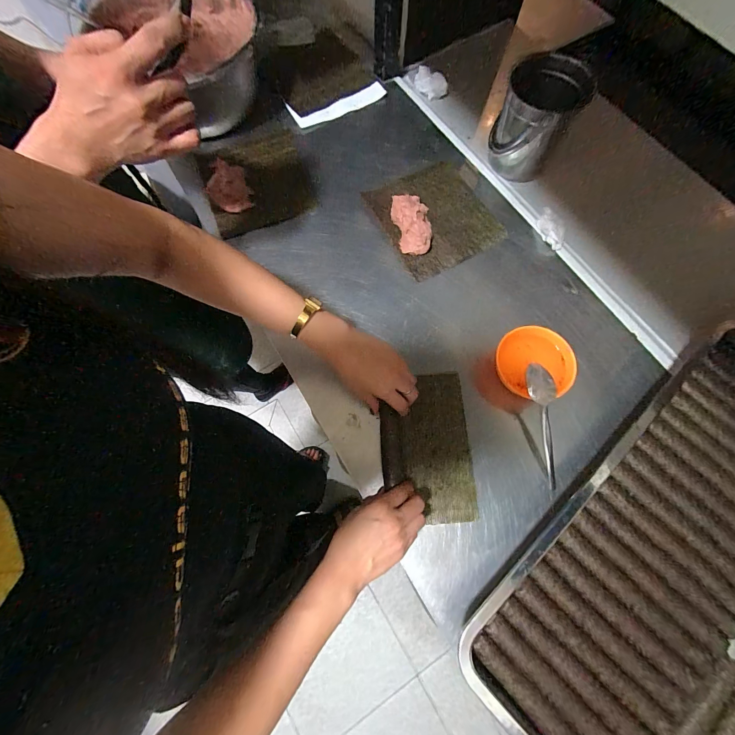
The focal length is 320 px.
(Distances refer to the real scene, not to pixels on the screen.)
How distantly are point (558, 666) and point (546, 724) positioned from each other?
0.057 meters

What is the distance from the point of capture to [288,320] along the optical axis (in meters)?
0.373

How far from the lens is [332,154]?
2.003 ft

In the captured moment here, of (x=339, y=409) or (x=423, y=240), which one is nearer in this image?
(x=339, y=409)

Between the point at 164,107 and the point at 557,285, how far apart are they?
555 millimetres

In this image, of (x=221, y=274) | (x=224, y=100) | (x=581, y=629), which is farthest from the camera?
(x=224, y=100)

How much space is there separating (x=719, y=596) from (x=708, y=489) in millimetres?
119

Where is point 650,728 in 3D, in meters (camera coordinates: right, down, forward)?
(0.301, 0.384, 0.343)

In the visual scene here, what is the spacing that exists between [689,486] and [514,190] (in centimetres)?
52.6

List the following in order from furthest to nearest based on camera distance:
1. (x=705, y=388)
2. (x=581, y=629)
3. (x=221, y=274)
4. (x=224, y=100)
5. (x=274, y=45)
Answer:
1. (x=274, y=45)
2. (x=224, y=100)
3. (x=705, y=388)
4. (x=581, y=629)
5. (x=221, y=274)

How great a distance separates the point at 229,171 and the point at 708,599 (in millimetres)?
929

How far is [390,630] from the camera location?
1095 millimetres

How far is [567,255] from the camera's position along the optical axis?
538 mm

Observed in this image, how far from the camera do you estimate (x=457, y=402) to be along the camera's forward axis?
46.6 centimetres

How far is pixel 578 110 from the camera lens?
45.8 centimetres

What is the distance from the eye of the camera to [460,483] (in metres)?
0.437

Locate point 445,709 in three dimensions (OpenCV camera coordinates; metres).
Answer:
(0.245, 1.074, 1.013)

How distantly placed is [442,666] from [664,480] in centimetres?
105.2

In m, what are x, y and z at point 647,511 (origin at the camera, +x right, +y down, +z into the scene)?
(0.351, 0.180, 0.404)

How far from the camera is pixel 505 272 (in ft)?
1.746

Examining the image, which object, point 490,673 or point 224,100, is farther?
point 224,100

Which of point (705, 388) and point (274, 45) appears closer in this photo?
point (705, 388)

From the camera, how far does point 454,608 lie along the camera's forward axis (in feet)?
1.292
